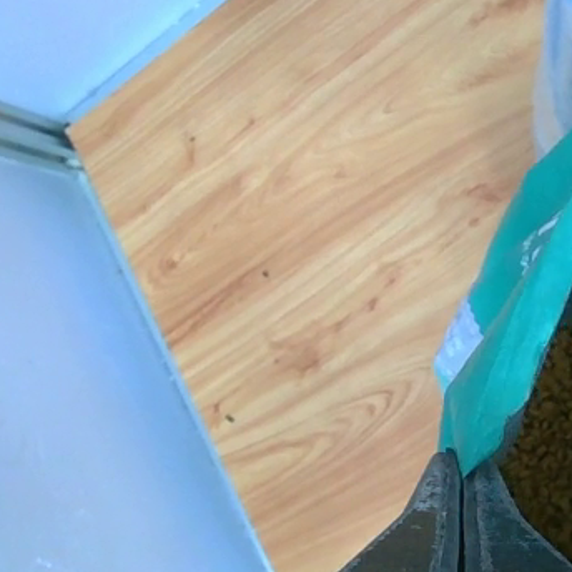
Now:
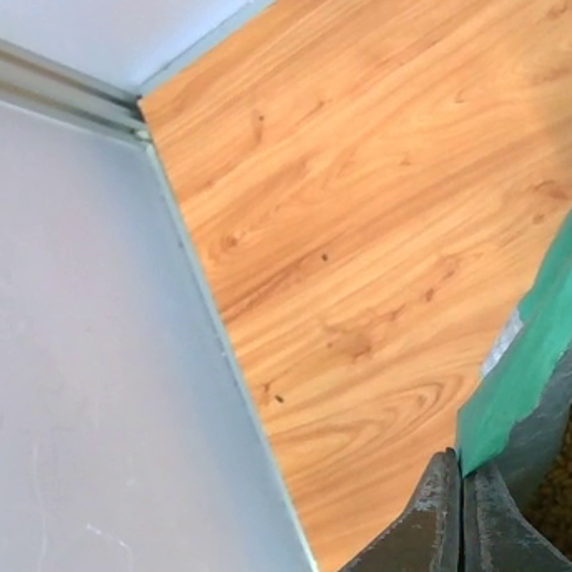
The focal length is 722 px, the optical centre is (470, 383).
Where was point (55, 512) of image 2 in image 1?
[3, 548]
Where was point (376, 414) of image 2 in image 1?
[328, 426]
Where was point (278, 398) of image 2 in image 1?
[229, 417]
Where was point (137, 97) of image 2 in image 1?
[64, 125]
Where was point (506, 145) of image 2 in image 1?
[437, 152]
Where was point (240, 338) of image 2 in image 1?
[186, 360]
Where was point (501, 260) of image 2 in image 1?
[440, 264]
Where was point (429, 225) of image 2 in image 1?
[368, 235]
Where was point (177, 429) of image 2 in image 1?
[127, 456]
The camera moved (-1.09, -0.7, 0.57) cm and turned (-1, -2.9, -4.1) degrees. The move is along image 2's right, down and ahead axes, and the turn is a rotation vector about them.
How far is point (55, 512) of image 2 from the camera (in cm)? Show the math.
Same point in image 1: (3, 548)
Lens distortion: too large to triangulate
Depth ≈ 43.9 cm
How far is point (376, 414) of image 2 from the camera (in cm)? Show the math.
Same point in image 1: (328, 426)
Lens distortion: small
With the camera's turn undone = (328, 426) rotated by (1, 2.9, 4.1) degrees = (363, 404)
Parallax in x = 363 − 376 = -13 px
Pixels from centre = 363 − 470 = -107 px
Depth = (focal length × move right − pixels from centre × move ahead) ÷ parallax = (722 × (-1.09) − (-107) × 0.57) ÷ (-13) = (-786.98 − (-60.99)) ÷ (-13) = -725.99 ÷ (-13) = 55.8 cm
